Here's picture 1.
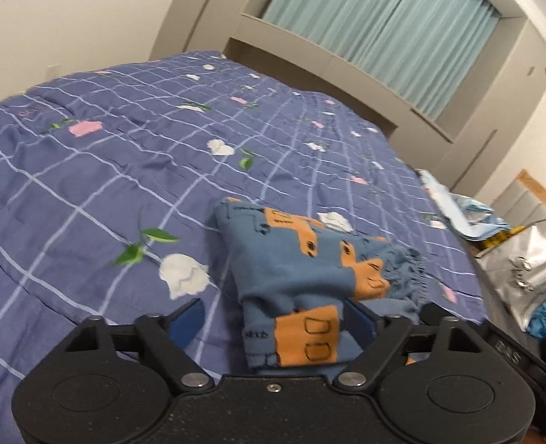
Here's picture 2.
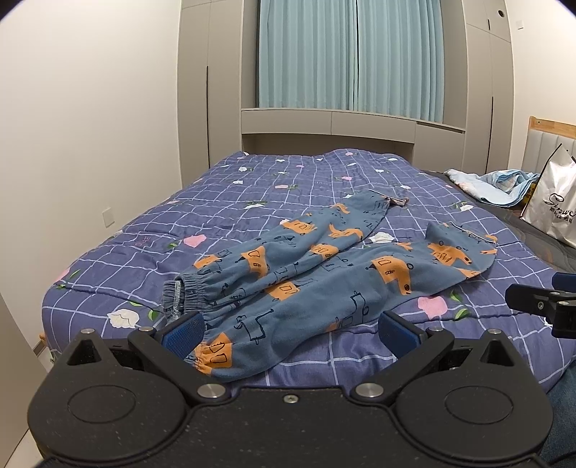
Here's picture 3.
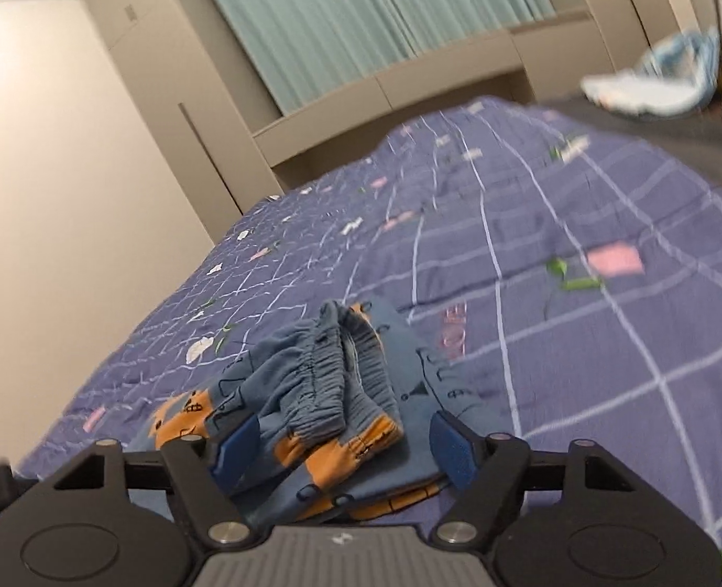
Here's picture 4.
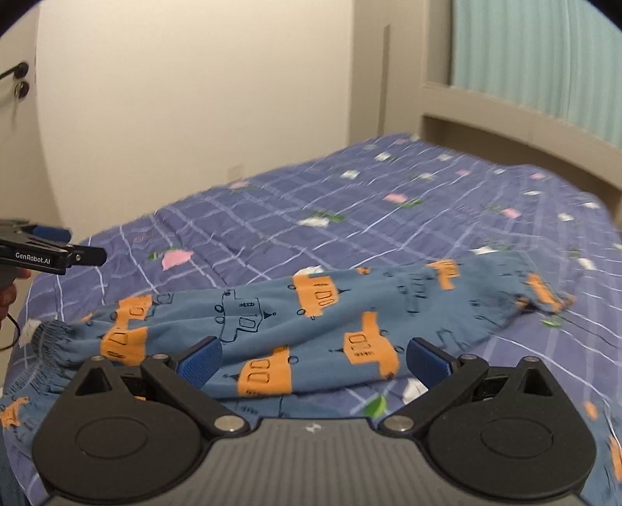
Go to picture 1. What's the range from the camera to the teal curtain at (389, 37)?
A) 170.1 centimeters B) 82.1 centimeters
A
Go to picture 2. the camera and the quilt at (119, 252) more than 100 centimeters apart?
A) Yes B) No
B
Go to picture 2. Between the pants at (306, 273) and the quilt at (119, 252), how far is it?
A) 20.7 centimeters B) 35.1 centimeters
B
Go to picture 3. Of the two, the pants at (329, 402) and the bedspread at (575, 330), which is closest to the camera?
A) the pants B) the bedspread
A
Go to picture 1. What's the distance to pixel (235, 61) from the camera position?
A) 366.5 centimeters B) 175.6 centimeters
B
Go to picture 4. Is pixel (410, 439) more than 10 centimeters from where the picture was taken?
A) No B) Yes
A
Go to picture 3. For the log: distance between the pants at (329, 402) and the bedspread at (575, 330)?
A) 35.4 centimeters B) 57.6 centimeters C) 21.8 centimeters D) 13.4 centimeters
D
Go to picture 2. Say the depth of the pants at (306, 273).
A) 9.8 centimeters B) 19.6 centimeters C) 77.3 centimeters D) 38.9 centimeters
D
